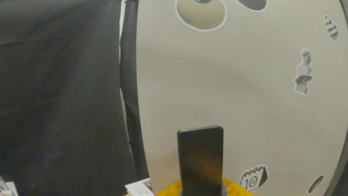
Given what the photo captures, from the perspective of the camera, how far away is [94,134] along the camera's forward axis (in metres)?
1.102

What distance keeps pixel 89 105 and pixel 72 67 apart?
0.311 metres

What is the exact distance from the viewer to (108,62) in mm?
1161

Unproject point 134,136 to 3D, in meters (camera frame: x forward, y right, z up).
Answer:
(1.234, -0.278, -0.301)

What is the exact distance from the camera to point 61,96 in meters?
0.984

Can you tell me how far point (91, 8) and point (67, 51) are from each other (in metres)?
0.387

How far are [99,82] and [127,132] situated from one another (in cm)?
45.1

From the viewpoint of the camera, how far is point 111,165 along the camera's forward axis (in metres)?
1.162

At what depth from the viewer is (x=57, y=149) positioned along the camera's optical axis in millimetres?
954

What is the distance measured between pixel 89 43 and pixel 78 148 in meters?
0.768

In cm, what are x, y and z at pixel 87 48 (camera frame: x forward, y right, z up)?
(106.2, -57.4, 37.9)

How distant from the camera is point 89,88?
108.9 centimetres

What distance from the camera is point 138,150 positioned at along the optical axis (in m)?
1.239

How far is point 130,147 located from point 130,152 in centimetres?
4.8

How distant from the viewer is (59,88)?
0.972 metres

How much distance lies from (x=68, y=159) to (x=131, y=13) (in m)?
1.237

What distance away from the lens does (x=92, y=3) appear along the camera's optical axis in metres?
1.028

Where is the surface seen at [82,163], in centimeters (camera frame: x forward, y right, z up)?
(104.2, -63.5, -47.7)
